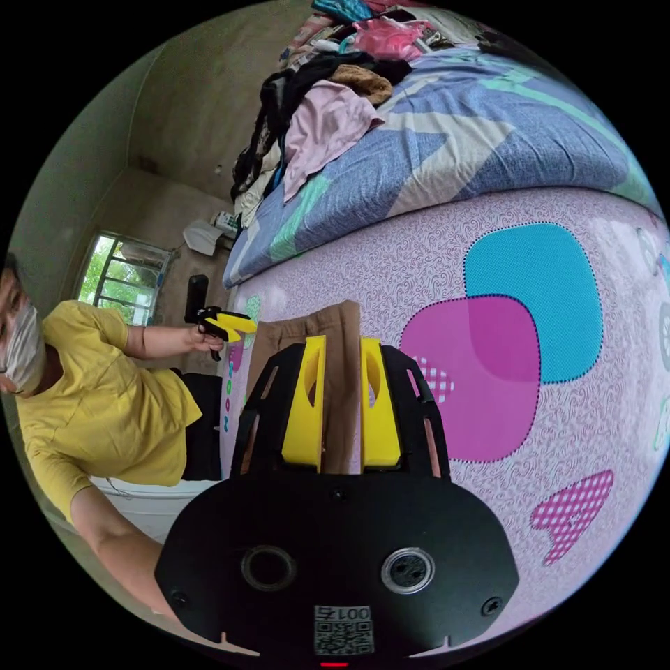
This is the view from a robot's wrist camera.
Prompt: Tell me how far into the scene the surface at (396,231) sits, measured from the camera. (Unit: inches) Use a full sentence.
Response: Looking through the camera, the surface at (396,231) is about 11.7 inches away.

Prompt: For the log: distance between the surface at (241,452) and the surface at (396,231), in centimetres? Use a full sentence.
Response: The real-world distance between the surface at (241,452) and the surface at (396,231) is approximately 36.0 centimetres.

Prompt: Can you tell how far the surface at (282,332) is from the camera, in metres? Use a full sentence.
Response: Relative to the camera, the surface at (282,332) sits at a depth of 0.460 metres.

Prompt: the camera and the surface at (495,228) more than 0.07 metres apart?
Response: yes

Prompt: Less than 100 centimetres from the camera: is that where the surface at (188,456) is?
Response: yes

